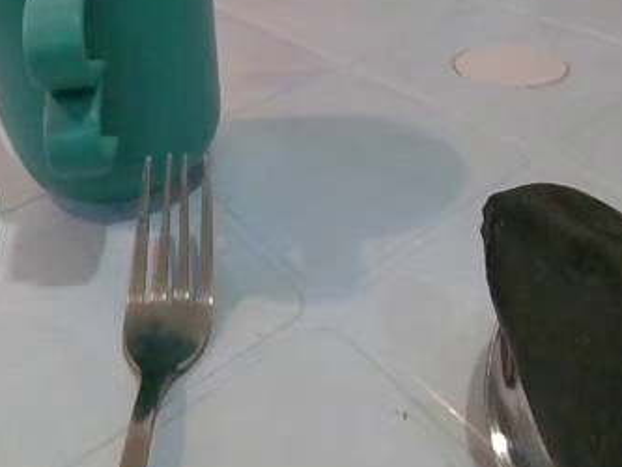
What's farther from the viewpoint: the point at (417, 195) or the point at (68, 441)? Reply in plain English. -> The point at (417, 195) is more distant.
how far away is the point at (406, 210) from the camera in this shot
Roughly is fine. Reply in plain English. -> I'd estimate 24 centimetres.
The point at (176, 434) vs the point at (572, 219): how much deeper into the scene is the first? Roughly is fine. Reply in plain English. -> 8 centimetres behind.
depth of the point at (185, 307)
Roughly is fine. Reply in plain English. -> Depth: 20 centimetres.
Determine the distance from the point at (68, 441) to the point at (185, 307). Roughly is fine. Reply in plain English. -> Roughly 5 centimetres.
